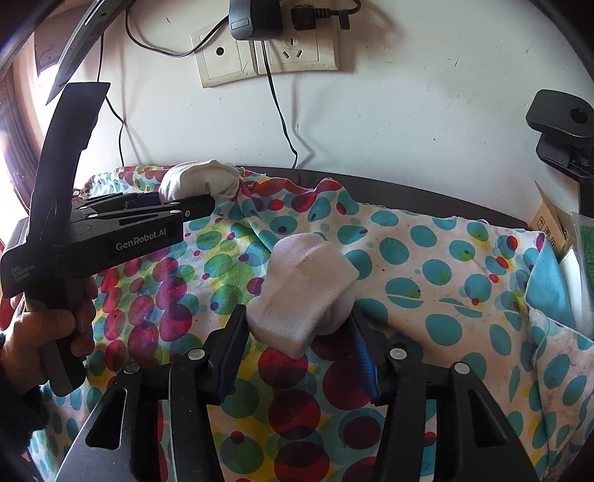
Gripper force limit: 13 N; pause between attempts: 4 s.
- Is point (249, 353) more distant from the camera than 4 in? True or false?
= true
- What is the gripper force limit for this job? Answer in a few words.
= 13 N
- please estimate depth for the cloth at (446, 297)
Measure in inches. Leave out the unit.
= 4.9
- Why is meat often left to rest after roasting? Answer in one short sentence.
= Resting helps the meat keep more of its juices when it is cut.
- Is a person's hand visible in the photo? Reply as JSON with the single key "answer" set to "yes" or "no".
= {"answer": "yes"}
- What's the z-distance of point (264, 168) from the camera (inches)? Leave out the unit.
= 10.7
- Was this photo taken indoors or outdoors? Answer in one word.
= Indoors
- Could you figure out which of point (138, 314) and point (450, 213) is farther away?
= point (450, 213)
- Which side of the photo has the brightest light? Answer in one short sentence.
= The brightest light is at the left edge of the photo.
